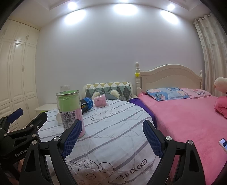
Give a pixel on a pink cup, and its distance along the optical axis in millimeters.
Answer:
[100,100], 492 millimeters

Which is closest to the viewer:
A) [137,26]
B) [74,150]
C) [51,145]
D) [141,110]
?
[51,145]

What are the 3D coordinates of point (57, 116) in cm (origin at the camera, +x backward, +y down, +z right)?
(-28.4, 7.3, -21.0)

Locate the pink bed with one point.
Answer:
[191, 121]

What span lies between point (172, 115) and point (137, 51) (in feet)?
3.662

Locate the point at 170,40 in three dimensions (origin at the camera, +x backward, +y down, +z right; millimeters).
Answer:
(-1128, -1089, 1118)

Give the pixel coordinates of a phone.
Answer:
(223,143)

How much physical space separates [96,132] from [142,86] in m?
1.258

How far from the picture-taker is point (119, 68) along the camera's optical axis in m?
1.337

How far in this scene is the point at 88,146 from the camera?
18.5cm

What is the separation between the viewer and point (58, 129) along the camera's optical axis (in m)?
0.252

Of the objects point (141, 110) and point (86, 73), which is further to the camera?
point (86, 73)

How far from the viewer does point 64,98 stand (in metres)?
0.192

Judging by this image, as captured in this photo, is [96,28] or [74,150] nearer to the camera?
[74,150]

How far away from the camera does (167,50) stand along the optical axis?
3.911 feet

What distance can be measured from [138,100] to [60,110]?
3.144ft

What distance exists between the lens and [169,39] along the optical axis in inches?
44.38

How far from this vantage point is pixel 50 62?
136.1cm

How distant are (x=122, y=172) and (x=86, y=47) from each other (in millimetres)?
1589

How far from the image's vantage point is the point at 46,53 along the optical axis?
1316 millimetres
